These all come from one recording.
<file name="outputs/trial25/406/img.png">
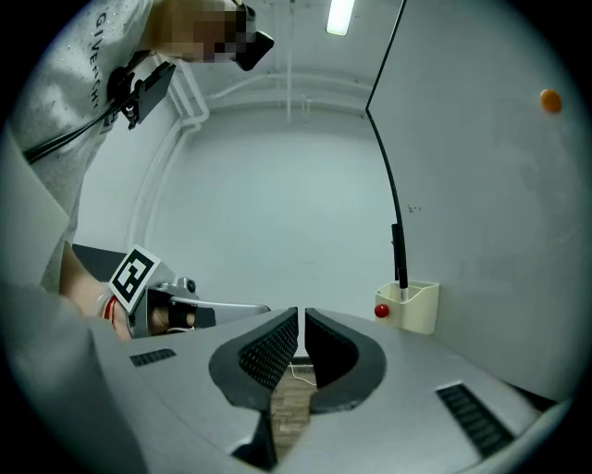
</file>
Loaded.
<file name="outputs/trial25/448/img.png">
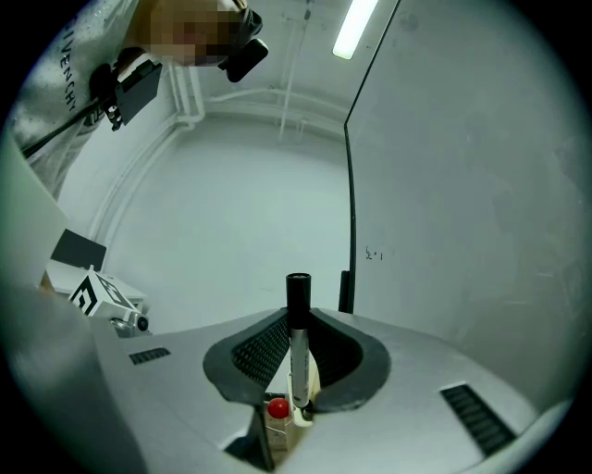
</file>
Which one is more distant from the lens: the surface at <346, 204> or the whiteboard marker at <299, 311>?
Probably the surface at <346, 204>.
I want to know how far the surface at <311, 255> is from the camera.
About 148 centimetres.
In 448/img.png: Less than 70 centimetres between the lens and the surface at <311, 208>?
No
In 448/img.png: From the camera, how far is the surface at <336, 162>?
Depth: 209 centimetres.
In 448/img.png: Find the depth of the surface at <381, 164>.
Approximately 23 centimetres.
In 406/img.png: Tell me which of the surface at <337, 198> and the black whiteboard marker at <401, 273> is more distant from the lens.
The surface at <337, 198>, I'd say.
